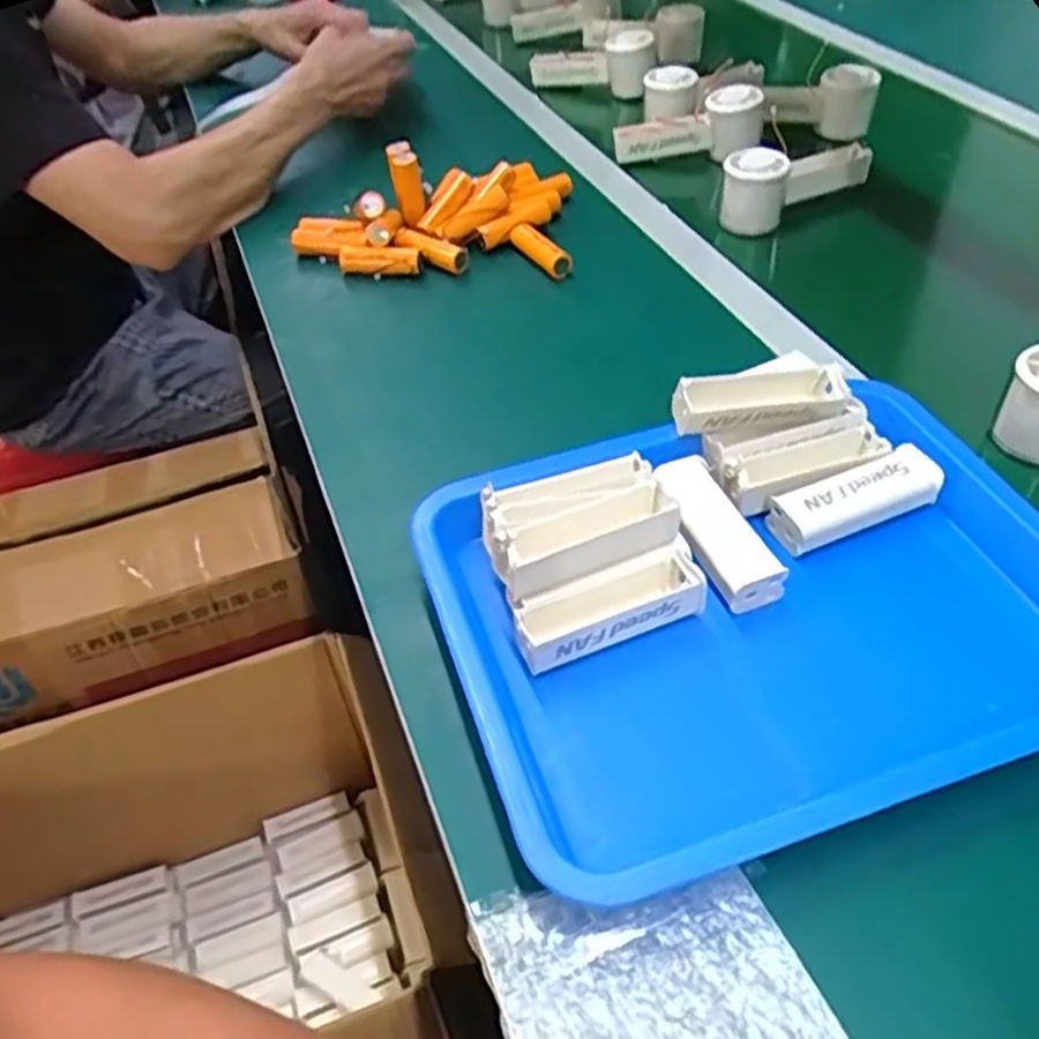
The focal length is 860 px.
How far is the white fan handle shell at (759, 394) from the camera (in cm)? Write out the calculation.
Endpoints: (671, 404), (848, 388)
Physical size ≈ 11.1 cm
Size in the image = √((848 - 671)² + (404 - 388)²) = 178 px
Depth = focal length × physical size / size in the image = 860 × 11.1 / 178 = 53.6 cm
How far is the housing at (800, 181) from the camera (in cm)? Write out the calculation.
Endpoints: (723, 183), (868, 177)
Physical size ≈ 13.6 cm
Size in the image = √((868 - 723)² + (183 - 177)²) = 145 px
Depth = focal length × physical size / size in the image = 860 × 13.6 / 145 = 80.7 cm
